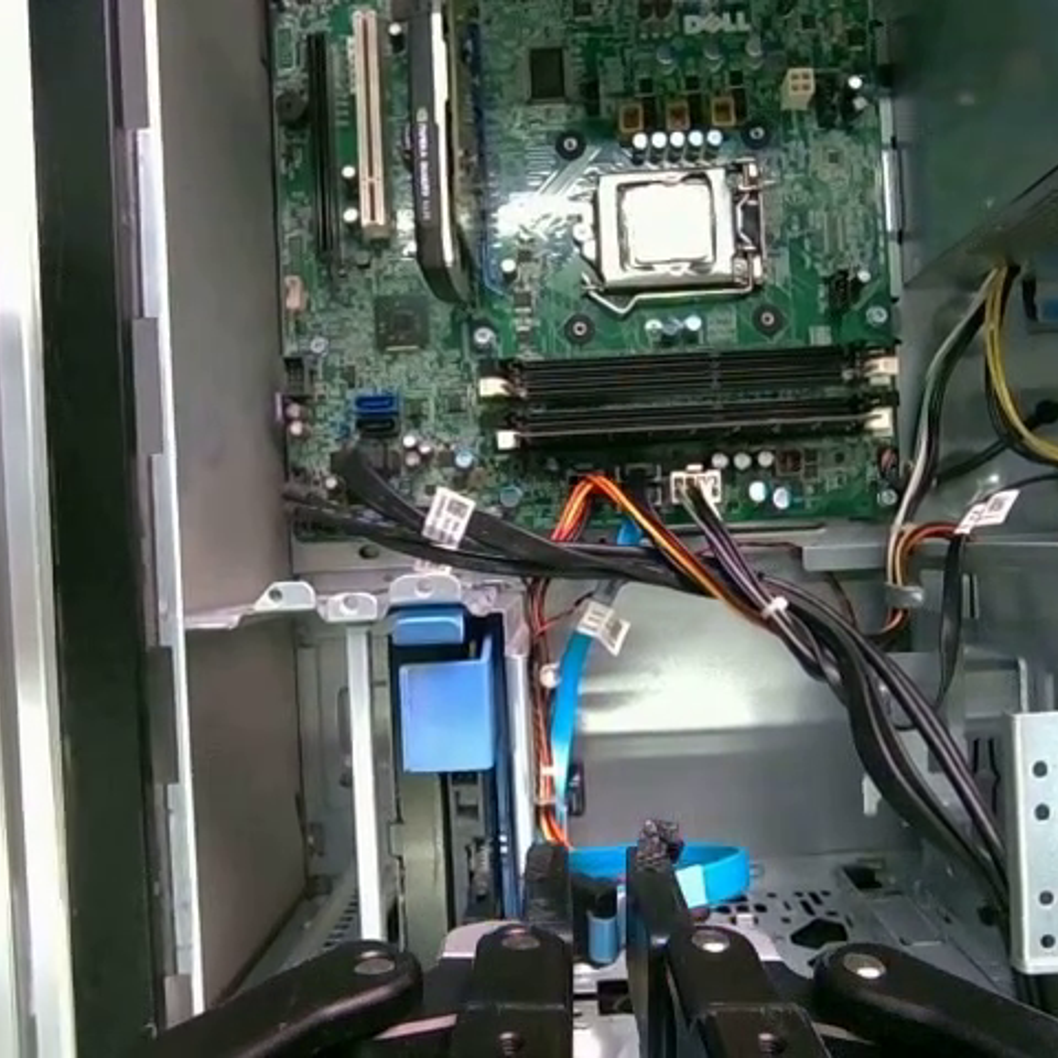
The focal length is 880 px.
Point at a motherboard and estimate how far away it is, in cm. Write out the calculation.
Position in the image: (583, 241)
Endpoints: (280, 265), (886, 259)
Span in the image = √((886 - 280)² + (265 - 259)²) = 606 px
True span ≈ 24.4 cm
Depth = focal length × true span / span in the image = 880 × 24.4 / 606 = 35.4 cm
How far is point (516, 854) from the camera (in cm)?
21.9
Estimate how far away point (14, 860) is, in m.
0.38
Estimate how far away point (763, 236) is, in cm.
34.5
